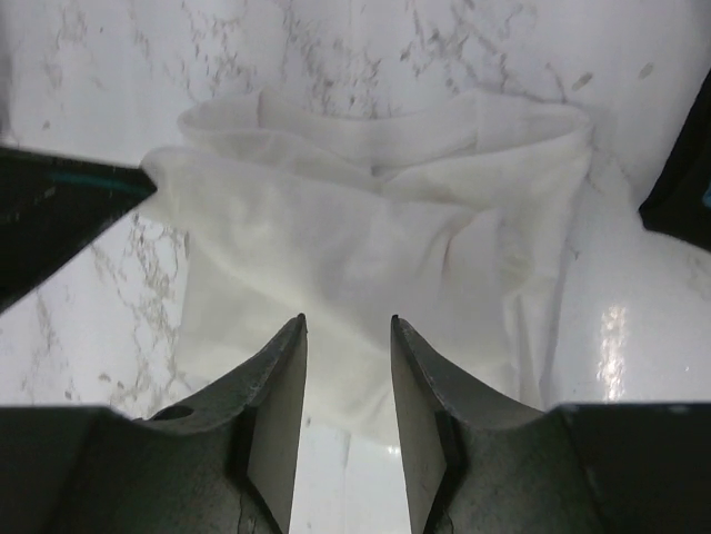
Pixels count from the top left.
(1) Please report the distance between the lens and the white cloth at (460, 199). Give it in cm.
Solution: 22.8 cm
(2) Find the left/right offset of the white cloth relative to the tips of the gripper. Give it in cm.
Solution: 5.9 cm right
